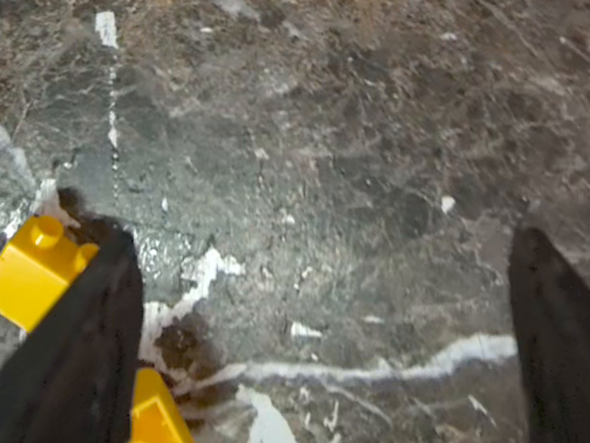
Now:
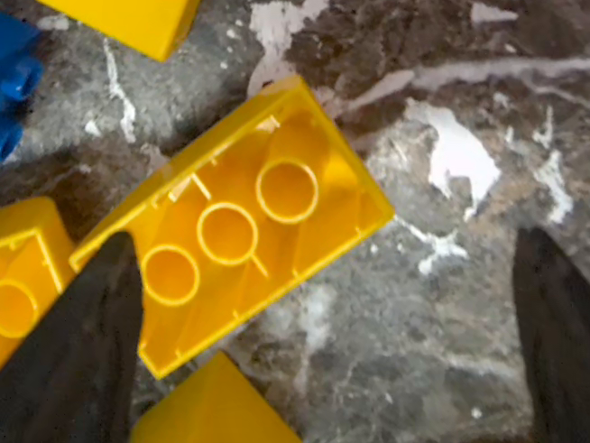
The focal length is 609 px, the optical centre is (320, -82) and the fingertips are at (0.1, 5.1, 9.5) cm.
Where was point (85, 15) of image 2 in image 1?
[11, 314]
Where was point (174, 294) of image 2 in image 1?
out of view
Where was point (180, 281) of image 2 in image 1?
out of view
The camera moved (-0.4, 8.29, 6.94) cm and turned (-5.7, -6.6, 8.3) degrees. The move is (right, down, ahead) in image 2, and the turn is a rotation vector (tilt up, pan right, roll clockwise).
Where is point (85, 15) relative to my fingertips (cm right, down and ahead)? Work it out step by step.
In image 1: (11, 314)
Lens distortion: small, but non-square pixels can throw off triangulation
Estimated depth ≈ 13.2 cm
Right of the camera = (x - centre x) · depth / focal length = (85 - 320) · 13.2 / 609 = -5.1 cm
Down from the camera = (y - centre y) · depth / focal length = (15 - (-82)) · 13.2 / 609 = 2.1 cm
Offset = (right, down, depth) - fingertips = (-5.1, 2.1, 13.2) - (0.1, 5.1, 9.5) = (-5.2, -3.0, 3.7) cm
Is that point where the fingertips would close? no
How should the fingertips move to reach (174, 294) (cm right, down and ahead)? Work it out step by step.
In image 1: out of view, so can't triangulate
Estimated depth ≈ 13.2 cm
Right of the camera ≈ -3.2 cm
Down from the camera ≈ 7.6 cm
Offset = (right, down, depth) - fingertips = (-3.2, 7.6, 13.2) - (0.1, 5.1, 9.5) = (-3.3, 2.5, 3.7) cm
Is that point where the fingertips would close? no
